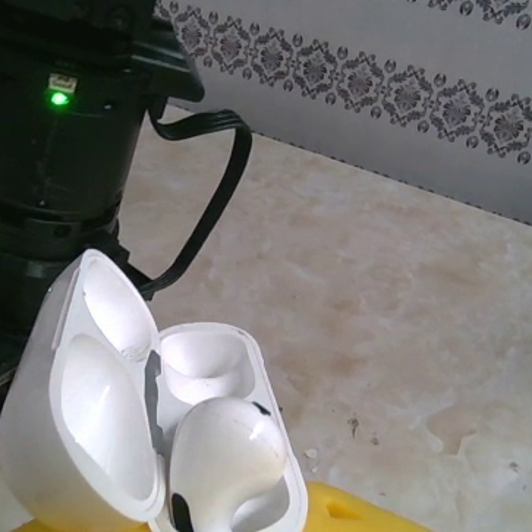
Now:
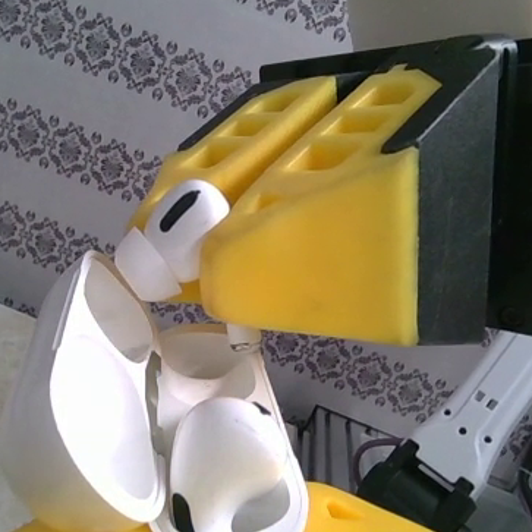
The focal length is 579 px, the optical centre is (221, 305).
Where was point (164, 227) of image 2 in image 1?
moved
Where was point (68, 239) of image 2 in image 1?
[340, 62]
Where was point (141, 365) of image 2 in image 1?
moved
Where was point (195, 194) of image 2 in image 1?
moved
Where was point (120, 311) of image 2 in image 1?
moved
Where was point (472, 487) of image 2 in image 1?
out of view
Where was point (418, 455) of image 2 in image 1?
out of view
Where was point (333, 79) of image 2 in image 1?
moved
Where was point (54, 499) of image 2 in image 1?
on the gripper
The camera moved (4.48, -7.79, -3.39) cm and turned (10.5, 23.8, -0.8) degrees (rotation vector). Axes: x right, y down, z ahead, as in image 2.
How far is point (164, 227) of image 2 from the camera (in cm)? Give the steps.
Match in image 1: it moved, so can't triangulate
Estimated depth ≈ 10.0 cm
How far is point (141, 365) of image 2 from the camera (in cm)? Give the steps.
Match in image 1: it moved, so can't triangulate
Estimated depth ≈ 9.5 cm
